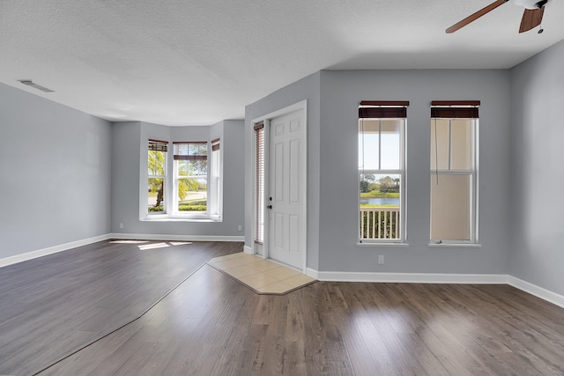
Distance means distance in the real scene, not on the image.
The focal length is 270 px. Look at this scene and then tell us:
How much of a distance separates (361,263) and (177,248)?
359 centimetres

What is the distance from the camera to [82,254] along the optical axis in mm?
4801

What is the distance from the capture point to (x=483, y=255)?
349cm

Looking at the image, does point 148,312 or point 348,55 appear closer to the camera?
point 148,312

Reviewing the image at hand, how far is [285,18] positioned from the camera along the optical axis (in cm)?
248

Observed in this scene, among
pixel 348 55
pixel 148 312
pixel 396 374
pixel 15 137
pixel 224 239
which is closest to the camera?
pixel 396 374

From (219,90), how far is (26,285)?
11.9 ft

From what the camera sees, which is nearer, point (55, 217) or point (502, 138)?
point (502, 138)

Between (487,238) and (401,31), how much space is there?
278 centimetres

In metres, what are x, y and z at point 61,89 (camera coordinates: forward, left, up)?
(4.23, 3.46, 1.55)

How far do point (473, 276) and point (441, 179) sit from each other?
132 centimetres

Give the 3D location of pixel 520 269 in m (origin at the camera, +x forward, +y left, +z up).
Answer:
(3.33, -2.94, -1.01)

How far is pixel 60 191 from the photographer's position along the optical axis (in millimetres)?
5012

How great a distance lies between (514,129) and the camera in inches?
136

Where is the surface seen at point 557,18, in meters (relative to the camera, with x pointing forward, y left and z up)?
(2.49, -2.54, 1.56)

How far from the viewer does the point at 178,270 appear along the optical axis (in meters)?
3.95

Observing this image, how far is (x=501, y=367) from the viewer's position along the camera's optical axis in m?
1.87

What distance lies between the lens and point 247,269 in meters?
4.00

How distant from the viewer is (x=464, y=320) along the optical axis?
2533 mm

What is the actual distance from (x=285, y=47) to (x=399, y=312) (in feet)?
9.91

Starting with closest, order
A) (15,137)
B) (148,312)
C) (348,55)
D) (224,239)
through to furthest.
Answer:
(148,312) < (348,55) < (15,137) < (224,239)

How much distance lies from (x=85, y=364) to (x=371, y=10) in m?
3.54

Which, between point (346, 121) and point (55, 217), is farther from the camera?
point (55, 217)
